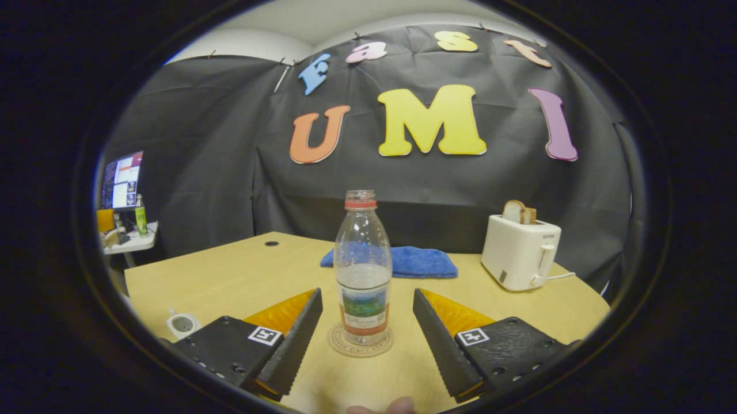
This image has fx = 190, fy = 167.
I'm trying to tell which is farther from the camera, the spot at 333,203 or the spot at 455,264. The spot at 333,203.
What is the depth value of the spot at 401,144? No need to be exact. 584 millimeters.
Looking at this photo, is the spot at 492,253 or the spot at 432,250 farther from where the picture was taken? The spot at 432,250.
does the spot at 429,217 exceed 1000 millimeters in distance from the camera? No.
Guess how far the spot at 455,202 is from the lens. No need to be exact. 517 millimeters.
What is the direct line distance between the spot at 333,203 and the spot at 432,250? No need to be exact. 418 millimeters.
